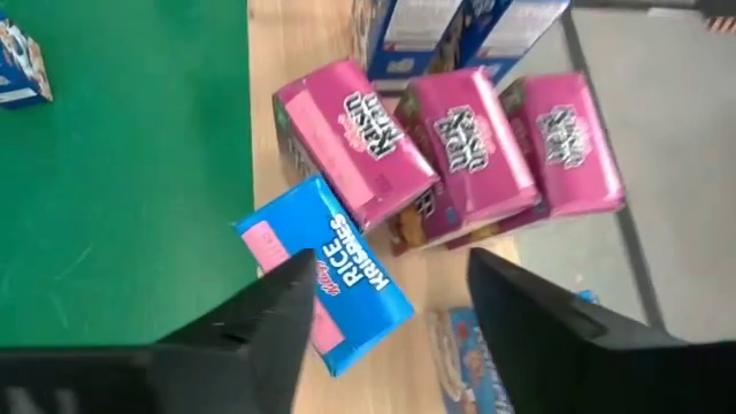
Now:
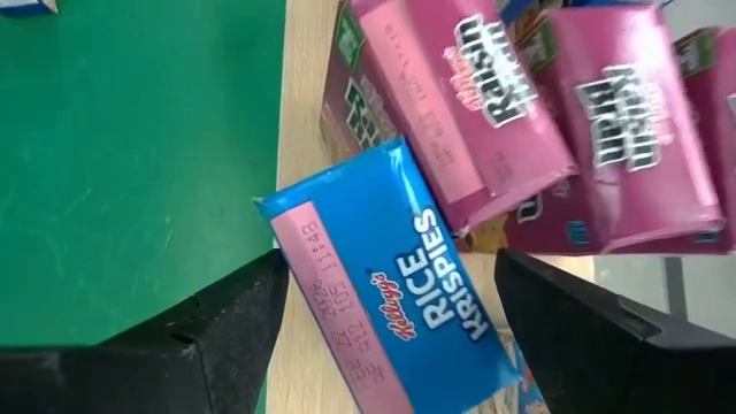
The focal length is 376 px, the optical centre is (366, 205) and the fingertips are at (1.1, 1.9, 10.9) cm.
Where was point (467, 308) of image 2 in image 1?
[372, 271]
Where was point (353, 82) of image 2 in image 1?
[291, 141]
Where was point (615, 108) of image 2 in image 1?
[457, 134]
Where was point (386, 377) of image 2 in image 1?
[325, 319]
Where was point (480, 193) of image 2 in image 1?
[372, 200]
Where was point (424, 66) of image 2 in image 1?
[327, 128]
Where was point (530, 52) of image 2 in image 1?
[408, 105]
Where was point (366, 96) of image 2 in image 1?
[300, 149]
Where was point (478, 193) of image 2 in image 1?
[371, 201]
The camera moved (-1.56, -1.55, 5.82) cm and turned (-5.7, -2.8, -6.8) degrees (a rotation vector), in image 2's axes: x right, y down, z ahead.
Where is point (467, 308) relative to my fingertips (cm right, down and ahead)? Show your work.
In image 1: (372, 271)
Lens distortion: small
With the camera's turn undone = (372, 271) rotated by (5.7, 2.8, 6.8) degrees = (385, 234)
Shift in x = 385 - 467 = -82 px
Pixels from centre = 385 - 366 = 19 px
Depth = (focal length * move right - pixels from centre * move ahead) / shift = (376 * (-1.56) - 19 * 5.82) / (-82) = (-586.56 - 110.58) / (-82) = -697.14 / (-82) = 8.5 cm
Right of the camera = (x - centre x) * depth / focal length = (467 - 366) * 8.5 / 376 = 2.3 cm
Down from the camera = (y - centre y) * depth / focal length = (308 - 205) * 8.5 / 376 = 2.3 cm
From the fingertips = (right, down, depth) - fingertips = (2.3, 2.3, 8.5) - (1.1, 1.9, 10.9) = (1.2, 0.4, -2.4) cm
Between the fingers? yes
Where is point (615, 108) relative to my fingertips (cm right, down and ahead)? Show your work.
In image 1: (457, 134)
Lens distortion: small
With the camera's turn undone = (457, 134) rotated by (5.7, 2.8, 6.8) degrees = (489, 106)
Shift in x = 489 - 615 = -126 px
Pixels from centre = 489 - 366 = 123 px
Depth = (focal length * move right - pixels from centre * move ahead) / shift = (376 * (-1.56) - 123 * 5.82) / (-126) = (-586.56 - 715.86) / (-126) = -1302.42 / (-126) = 10.3 cm
Right of the camera = (x - centre x) * depth / focal length = (615 - 366) * 10.3 / 376 = 6.8 cm
Down from the camera = (y - centre y) * depth / focal length = (108 - 205) * 10.3 / 376 = -2.7 cm
From the fingertips = (right, down, depth) - fingertips = (6.8, -2.7, 10.3) - (1.1, 1.9, 10.9) = (5.7, -4.6, -0.6) cm
Between the fingers? no
